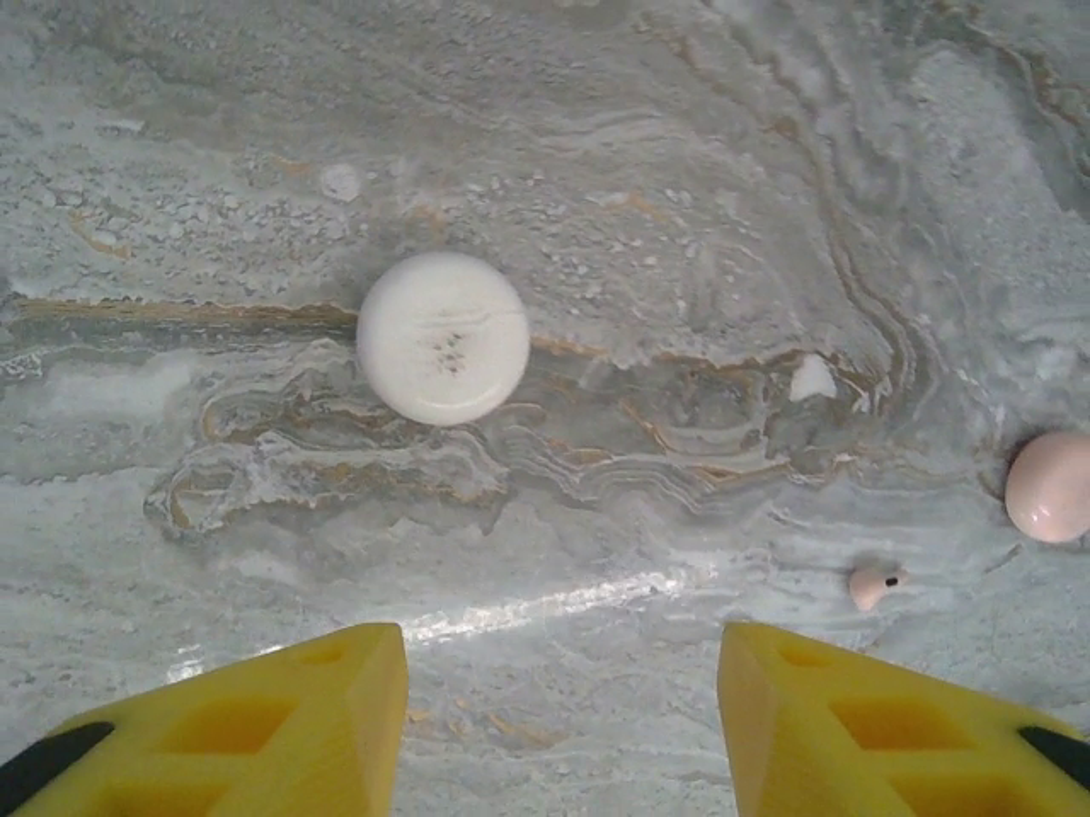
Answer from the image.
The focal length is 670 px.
Query: gripper aperture needed for the white charging case (centimetres)? Format: JSON
Result: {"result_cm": 4.9}
Query: For the log: distance between the white earbud seen at (871, 589) and the white charging case seen at (445, 337) (centimetres)? Format: JSON
Result: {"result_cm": 20.3}
Query: Of the white charging case and the white earbud, which lies nearer to the camera? Format: JSON
Result: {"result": "white charging case"}
